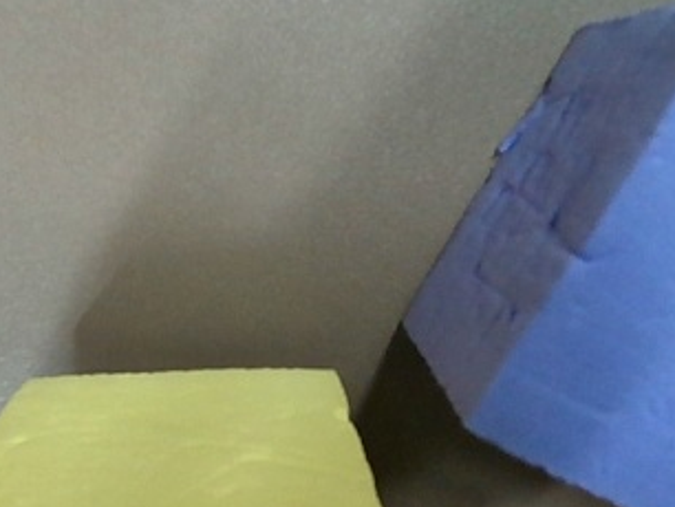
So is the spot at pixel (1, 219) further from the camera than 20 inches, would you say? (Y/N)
N
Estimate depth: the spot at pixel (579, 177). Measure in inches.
4.7 inches
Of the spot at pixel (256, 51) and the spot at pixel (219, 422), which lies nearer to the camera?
the spot at pixel (219, 422)
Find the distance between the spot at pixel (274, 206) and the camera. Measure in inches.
6.4 inches
